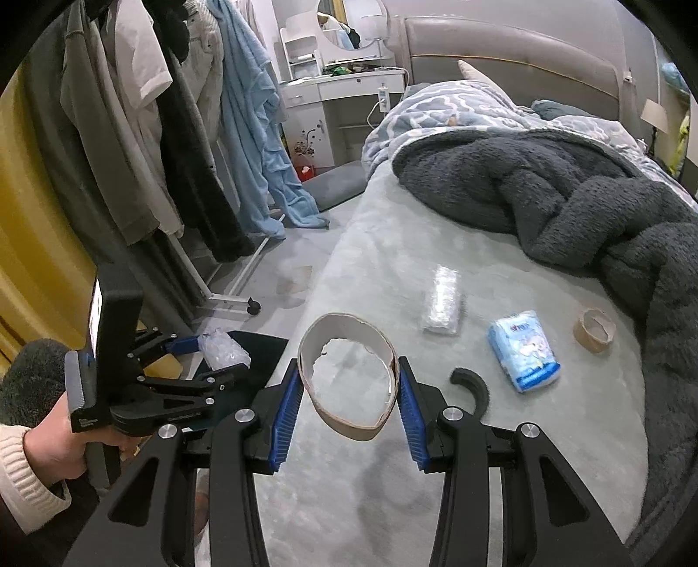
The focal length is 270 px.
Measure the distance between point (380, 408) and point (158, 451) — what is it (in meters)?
0.178

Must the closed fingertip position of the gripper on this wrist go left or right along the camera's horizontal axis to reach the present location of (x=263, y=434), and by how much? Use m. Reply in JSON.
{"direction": "left", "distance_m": 0.027}

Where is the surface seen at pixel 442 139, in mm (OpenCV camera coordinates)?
(154, -255, 368)

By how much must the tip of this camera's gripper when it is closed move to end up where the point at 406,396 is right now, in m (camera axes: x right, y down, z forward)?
(0.021, 0.002, -0.036)

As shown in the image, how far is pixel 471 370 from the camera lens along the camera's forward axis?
191 mm

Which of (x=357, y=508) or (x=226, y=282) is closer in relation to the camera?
(x=357, y=508)

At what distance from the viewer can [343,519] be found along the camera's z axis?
0.142 m

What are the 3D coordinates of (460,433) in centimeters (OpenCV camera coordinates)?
(3.3, 4.1, 6.6)

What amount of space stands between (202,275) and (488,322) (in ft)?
3.501

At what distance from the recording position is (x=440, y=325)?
0.230 m

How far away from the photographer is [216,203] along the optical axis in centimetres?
55.9

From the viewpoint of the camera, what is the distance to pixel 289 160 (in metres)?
1.194

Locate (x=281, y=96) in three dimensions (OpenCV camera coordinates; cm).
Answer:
(-28.8, -84.6, 89.1)

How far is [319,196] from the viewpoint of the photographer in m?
1.323

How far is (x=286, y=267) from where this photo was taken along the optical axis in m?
1.073

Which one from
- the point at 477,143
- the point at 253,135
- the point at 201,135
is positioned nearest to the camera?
the point at 477,143

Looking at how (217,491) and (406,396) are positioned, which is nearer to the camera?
(217,491)

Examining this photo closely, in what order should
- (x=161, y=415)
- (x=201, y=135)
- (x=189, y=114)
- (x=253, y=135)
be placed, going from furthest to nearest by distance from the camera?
(x=253, y=135)
(x=201, y=135)
(x=189, y=114)
(x=161, y=415)

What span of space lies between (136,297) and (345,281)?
239 mm

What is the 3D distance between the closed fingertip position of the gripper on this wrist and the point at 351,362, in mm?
114

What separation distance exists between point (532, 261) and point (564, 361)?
150 millimetres

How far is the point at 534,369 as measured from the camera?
0.178m

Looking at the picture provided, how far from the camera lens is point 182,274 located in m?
0.833

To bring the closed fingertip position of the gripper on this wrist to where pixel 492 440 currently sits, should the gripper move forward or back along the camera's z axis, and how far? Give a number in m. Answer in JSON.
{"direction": "back", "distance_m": 0.063}

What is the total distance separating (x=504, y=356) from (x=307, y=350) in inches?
6.75

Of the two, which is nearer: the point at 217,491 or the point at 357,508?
the point at 217,491

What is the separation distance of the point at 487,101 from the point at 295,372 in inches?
41.02
